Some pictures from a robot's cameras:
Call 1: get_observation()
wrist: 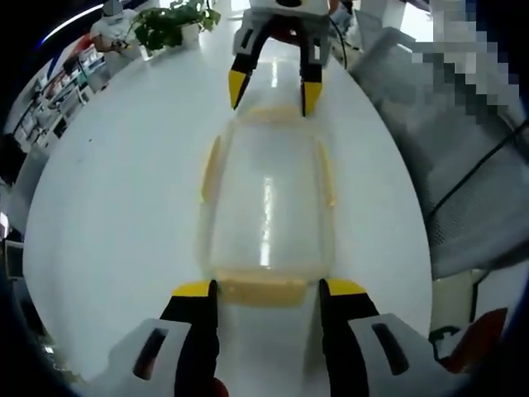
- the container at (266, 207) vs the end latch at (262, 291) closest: the end latch
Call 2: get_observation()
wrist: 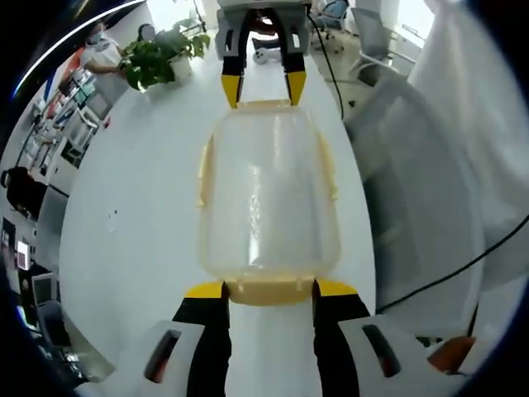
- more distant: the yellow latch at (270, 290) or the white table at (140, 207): the white table
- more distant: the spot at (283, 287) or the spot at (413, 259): the spot at (413, 259)
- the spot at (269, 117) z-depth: 7.3 in
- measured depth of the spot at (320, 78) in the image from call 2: 17.1 in
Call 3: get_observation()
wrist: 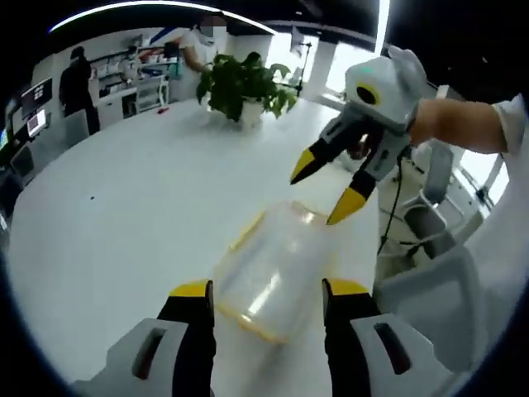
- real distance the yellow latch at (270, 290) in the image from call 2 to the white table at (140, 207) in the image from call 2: 14.7 in
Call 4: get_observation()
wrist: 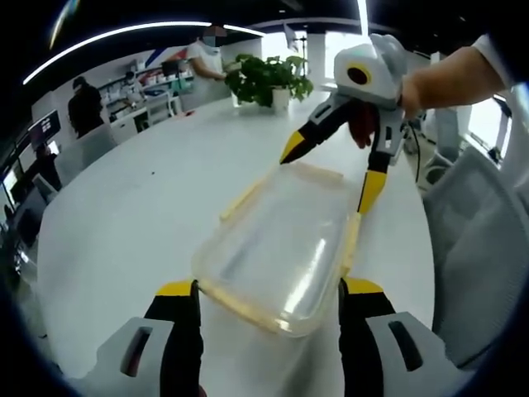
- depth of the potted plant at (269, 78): 22.8 in
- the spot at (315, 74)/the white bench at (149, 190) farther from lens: the spot at (315, 74)
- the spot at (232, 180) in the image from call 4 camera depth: 12.7 in
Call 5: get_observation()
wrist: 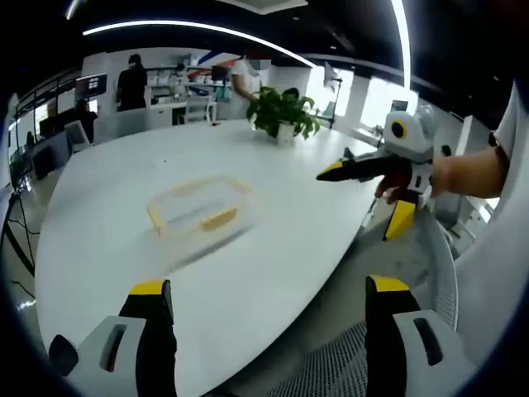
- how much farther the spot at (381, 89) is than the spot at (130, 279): 137.6 in
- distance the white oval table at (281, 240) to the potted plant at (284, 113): 25.5 in
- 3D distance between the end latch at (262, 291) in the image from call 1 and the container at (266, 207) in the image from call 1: 2.7 in
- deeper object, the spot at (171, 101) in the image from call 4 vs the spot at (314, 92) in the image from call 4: the spot at (171, 101) in the image from call 4
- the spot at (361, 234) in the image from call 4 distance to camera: 8.6 in
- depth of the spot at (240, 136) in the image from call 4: 19.5 in
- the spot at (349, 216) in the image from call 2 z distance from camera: 10.8 in
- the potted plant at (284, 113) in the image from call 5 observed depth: 29.9 in
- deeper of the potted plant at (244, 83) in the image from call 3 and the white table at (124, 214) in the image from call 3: the potted plant
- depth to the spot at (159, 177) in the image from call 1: 6.5 in
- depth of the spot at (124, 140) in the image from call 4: 69.2 in
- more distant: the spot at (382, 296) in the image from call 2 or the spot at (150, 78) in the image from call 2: the spot at (150, 78) in the image from call 2
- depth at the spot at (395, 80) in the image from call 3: 3.7 in
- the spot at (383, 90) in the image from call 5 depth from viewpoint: 143.2 in
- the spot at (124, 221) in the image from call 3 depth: 9.5 in
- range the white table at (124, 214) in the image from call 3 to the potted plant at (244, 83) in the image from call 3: 20.7 in
